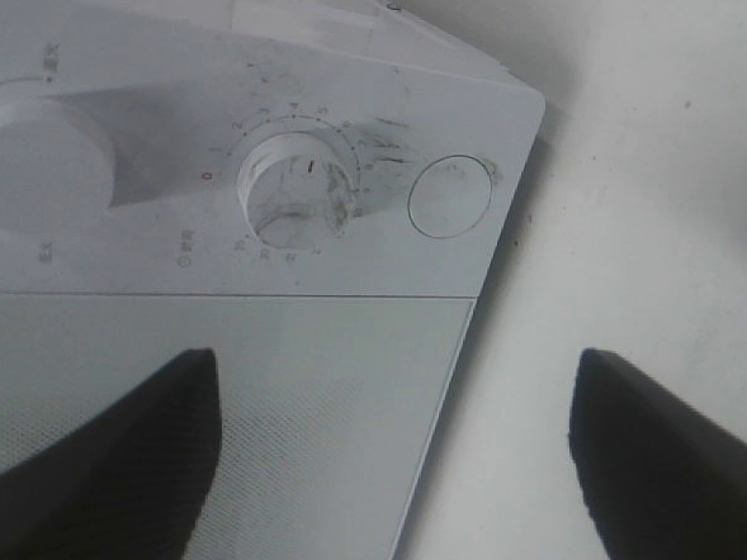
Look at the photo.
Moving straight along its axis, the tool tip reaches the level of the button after 5.2 inches.
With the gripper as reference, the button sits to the right.
